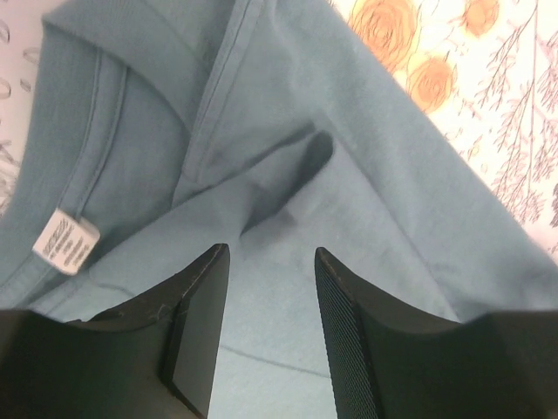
Question: The white label left of the gripper?
Answer: yes

Question: How far does the hand need to go straight ahead to be even with the cloth located at column 268, row 139? Give it in metres. Round it.
Answer: 0.05m

Question: Need depth of the white label from the camera. Give it in metres. Round it.
Answer: 0.14m

